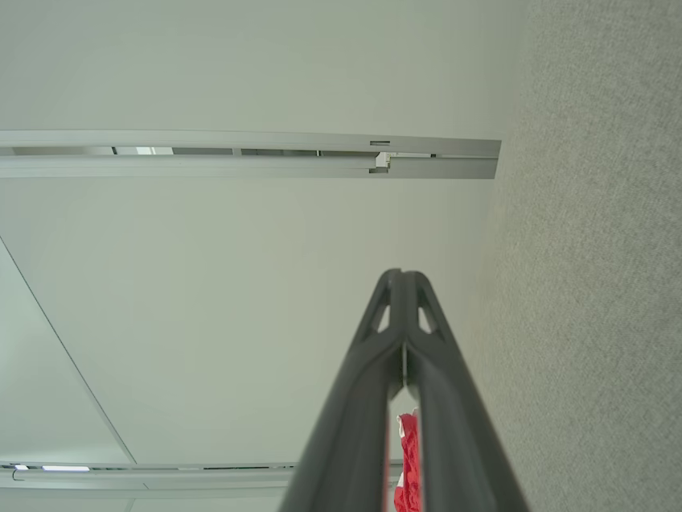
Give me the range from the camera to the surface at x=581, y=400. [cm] 21.9 cm
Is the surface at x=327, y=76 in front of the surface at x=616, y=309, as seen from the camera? no
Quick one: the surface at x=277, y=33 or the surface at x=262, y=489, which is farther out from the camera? the surface at x=262, y=489
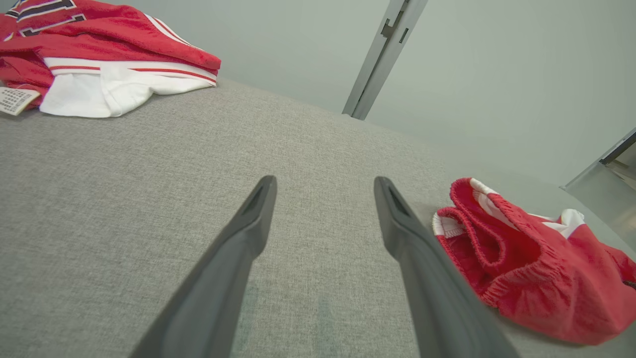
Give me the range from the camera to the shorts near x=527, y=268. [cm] 16.5 cm
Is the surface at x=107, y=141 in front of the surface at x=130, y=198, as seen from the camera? no
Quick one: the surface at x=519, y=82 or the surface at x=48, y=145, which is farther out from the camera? the surface at x=519, y=82
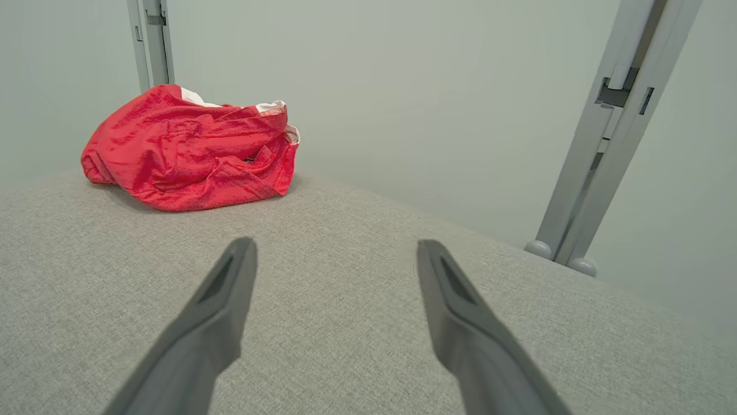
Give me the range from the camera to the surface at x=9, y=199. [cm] 38.9 cm
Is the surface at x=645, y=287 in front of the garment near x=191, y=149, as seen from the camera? no
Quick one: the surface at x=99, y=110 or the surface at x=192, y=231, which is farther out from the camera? the surface at x=99, y=110
